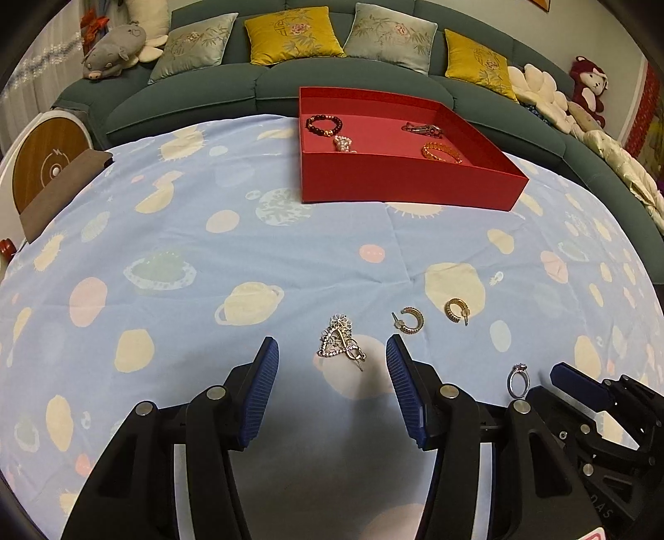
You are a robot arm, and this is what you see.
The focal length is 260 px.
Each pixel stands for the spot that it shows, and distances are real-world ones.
est. distance the spot at pixel (x=389, y=388) to the spot at pixel (x=548, y=256): 9.2 inches
the spot at pixel (x=389, y=388) z distance from camera: 5.2 inches
nearer of the spot at pixel (x=356, y=340) and the spot at pixel (x=548, y=256): the spot at pixel (x=356, y=340)
the spot at pixel (x=537, y=229) camera range: 9.2 inches
closer to camera (the spot at pixel (x=336, y=73) vs the spot at pixel (x=365, y=311)): the spot at pixel (x=365, y=311)
range to the spot at pixel (x=143, y=222): 7.3 inches
real distance the spot at pixel (x=365, y=311) to the spot at pixel (x=336, y=73): 35.2 inches
